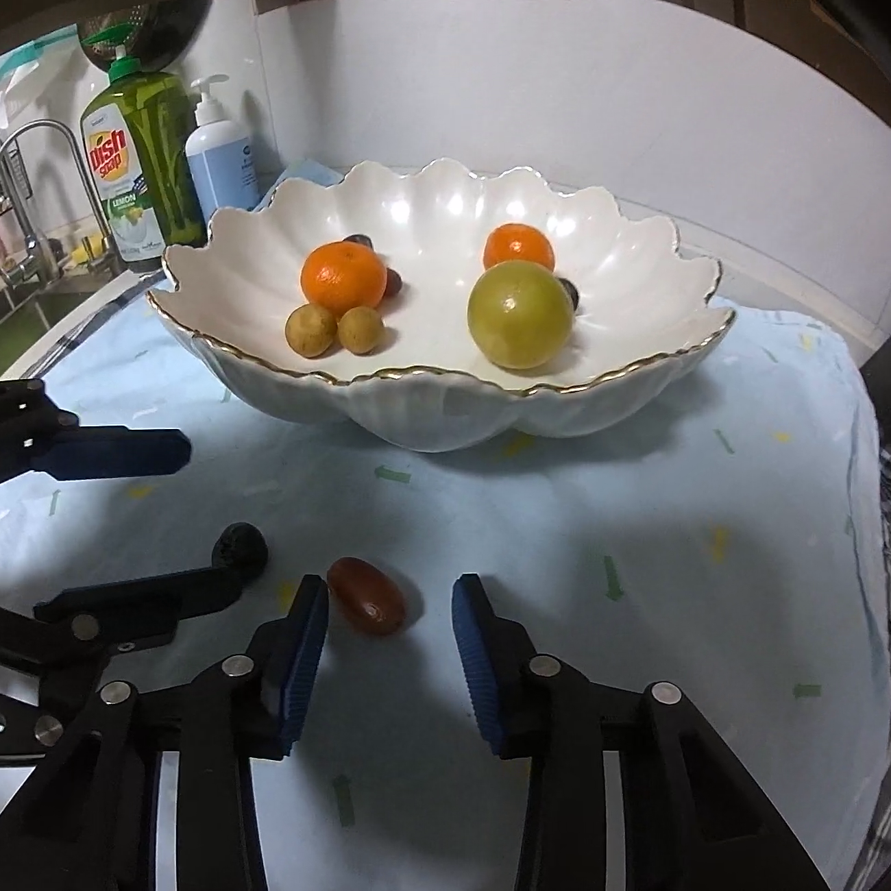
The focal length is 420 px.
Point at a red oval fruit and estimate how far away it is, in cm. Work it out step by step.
Location: (367, 595)
Endpoints: (340, 610), (394, 582)
Apparent size = √((394 − 340)² + (610 − 582)²) = 61 px
Real size ≈ 1.9 cm
Distance = focal length × real size ÷ apparent size = 420 × 1.9 ÷ 61 = 13.1 cm
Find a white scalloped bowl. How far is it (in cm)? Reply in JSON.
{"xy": [432, 419], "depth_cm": 11.1}
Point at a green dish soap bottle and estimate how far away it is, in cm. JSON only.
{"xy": [144, 158], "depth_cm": 25.9}
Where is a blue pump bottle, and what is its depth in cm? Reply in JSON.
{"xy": [221, 162], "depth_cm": 28.3}
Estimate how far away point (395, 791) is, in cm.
9.3
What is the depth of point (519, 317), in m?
0.159
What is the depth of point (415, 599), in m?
0.131
